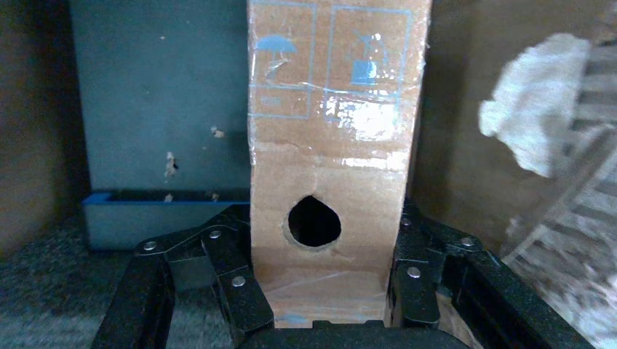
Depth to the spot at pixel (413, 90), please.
9.1 cm

